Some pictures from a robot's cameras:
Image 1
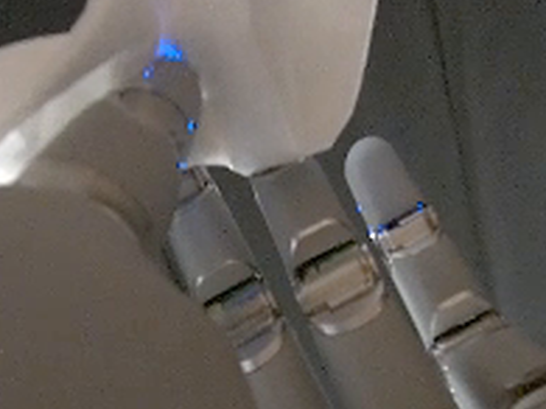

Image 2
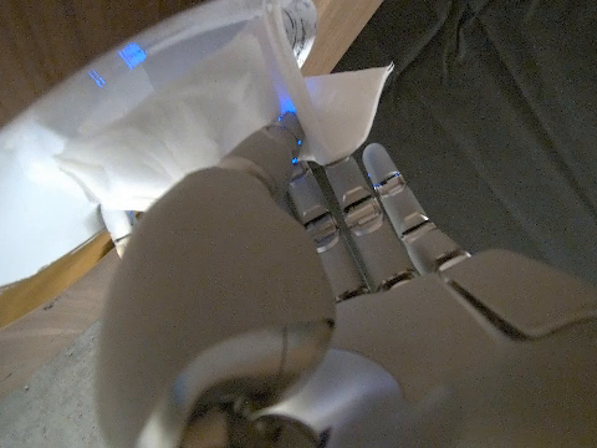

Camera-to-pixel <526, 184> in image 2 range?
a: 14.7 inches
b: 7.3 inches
a
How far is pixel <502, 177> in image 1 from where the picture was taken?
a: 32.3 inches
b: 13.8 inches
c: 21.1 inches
c
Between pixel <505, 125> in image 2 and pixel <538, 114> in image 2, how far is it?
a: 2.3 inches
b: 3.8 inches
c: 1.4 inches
c
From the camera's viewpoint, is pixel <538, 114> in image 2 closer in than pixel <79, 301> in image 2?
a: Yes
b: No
a
